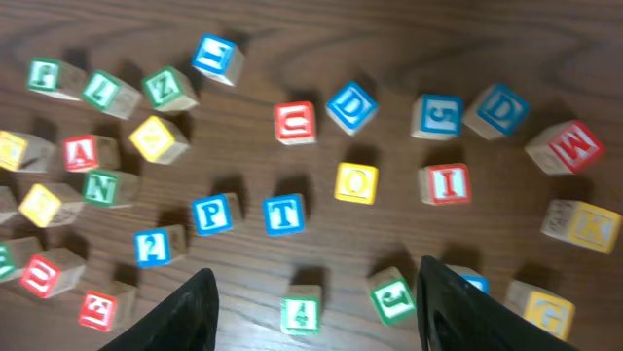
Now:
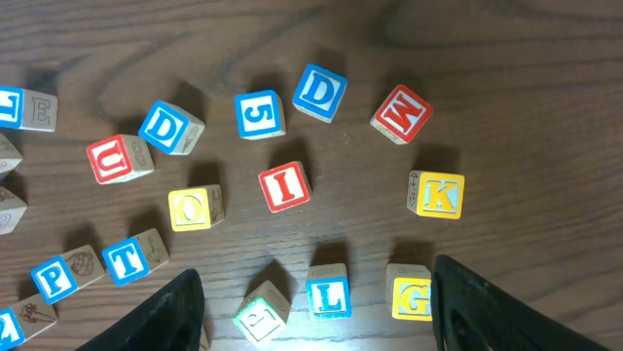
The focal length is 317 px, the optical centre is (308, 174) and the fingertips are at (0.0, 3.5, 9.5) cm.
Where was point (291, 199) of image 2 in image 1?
[452, 196]
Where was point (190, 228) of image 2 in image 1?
[352, 199]
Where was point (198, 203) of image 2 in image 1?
[365, 179]
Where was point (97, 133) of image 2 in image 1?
[272, 96]
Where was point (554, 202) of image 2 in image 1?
out of view
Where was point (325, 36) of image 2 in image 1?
[502, 64]
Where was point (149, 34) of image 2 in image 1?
[344, 25]
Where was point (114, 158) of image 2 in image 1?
[298, 120]
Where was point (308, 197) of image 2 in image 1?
[468, 198]
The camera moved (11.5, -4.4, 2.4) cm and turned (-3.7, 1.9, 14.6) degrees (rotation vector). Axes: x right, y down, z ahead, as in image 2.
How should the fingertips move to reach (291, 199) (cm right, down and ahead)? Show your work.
Same point in image 1: (452, 196)
Lens distortion: small
With the camera's turn undone = (452, 196) rotated by (3.7, -1.9, -14.6) degrees = (438, 140)
Shift in x = 438 − 291 = 147 px
Pixels from centre = 438 − 308 = 130 px
Depth = (focal length × move right − pixels from centre × move ahead) ÷ shift = (317 × 11.5 − 130 × 2.4) ÷ 147 = (3645.5 − 312) ÷ 147 = 3333.5 ÷ 147 = 22.7 cm
Right of the camera = (x − centre x) × depth ÷ focal length = (291 − 308) × 22.7 ÷ 317 = -1.2 cm
Down from the camera = (y − centre y) × depth ÷ focal length = (199 − 174) × 22.7 ÷ 317 = 1.8 cm
Offset = (right, down, depth) − fingertips = (-1.2, 1.8, 22.7) − (0.0, 3.5, 9.5) = (-1.2, -1.7, 13.2) cm
Between the fingers? no
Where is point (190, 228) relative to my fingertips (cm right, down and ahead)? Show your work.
Same point in image 1: (352, 199)
Lens distortion: small
With the camera's turn undone = (352, 199) rotated by (3.7, -1.9, -14.6) degrees = (344, 168)
Shift in x = 344 − 190 = 154 px
Pixels from centre = 344 − 308 = 36 px
Depth = (focal length × move right − pixels from centre × move ahead) ÷ shift = (317 × 11.5 − 36 × 2.4) ÷ 154 = (3645.5 − 86.4) ÷ 154 = 3559.1 ÷ 154 = 23.1 cm
Right of the camera = (x − centre x) × depth ÷ focal length = (190 − 308) × 23.1 ÷ 317 = -8.6 cm
Down from the camera = (y − centre y) × depth ÷ focal length = (228 − 174) × 23.1 ÷ 317 = 3.9 cm
Offset = (right, down, depth) − fingertips = (-8.6, 3.9, 23.1) − (0.0, 3.5, 9.5) = (-8.6, 0.4, 13.6) cm
Between the fingers? no
